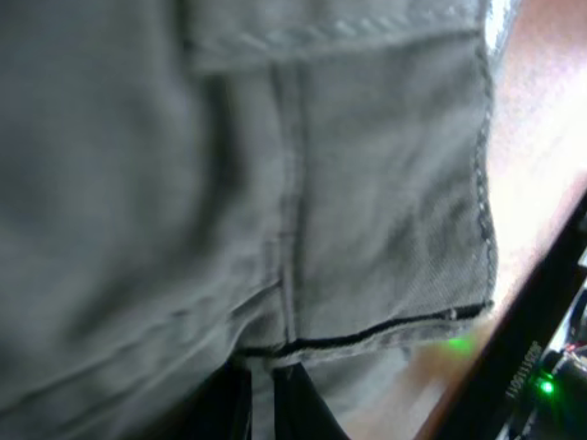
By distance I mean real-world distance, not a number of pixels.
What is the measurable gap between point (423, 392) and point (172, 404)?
0.17 meters

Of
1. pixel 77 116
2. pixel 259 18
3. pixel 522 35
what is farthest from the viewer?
pixel 522 35

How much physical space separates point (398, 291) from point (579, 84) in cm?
18.8

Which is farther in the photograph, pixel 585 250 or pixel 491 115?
pixel 585 250

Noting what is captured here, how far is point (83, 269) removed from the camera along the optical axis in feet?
0.23

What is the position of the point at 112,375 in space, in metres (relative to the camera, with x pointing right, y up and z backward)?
(-0.035, -0.031, -0.078)

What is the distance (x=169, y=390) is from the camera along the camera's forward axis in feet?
0.29

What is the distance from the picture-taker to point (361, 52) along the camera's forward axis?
0.344ft

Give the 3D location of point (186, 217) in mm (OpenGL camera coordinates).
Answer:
(-21, 1, -81)

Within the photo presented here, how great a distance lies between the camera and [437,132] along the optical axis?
13.4 centimetres

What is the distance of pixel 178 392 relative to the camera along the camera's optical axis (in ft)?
0.30

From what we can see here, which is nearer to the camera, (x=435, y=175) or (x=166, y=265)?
(x=166, y=265)

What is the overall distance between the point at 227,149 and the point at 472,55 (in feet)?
0.32

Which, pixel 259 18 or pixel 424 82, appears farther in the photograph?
pixel 424 82

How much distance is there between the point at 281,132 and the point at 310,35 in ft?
0.07

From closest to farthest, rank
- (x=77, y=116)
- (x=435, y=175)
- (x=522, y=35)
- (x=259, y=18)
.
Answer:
(x=77, y=116)
(x=259, y=18)
(x=435, y=175)
(x=522, y=35)

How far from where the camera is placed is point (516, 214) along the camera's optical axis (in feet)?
0.77

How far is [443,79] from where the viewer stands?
0.425 feet

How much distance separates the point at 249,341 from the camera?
0.10m

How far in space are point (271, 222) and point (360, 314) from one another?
0.05 m

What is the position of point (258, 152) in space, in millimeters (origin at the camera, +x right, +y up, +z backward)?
(-8, 14, -88)

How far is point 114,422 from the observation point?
8.3cm

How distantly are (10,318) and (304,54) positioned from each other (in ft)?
0.25
